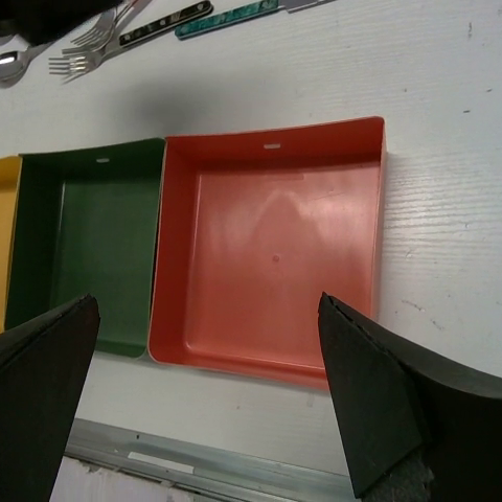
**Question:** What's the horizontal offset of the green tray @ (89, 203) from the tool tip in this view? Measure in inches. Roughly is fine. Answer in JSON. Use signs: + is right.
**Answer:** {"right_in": -6}

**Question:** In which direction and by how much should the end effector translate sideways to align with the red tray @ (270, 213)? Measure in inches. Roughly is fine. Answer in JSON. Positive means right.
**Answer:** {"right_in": 2}

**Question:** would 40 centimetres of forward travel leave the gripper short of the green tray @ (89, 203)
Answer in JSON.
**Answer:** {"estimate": false}

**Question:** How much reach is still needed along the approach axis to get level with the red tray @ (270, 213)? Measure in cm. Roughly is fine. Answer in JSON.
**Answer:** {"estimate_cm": 19}

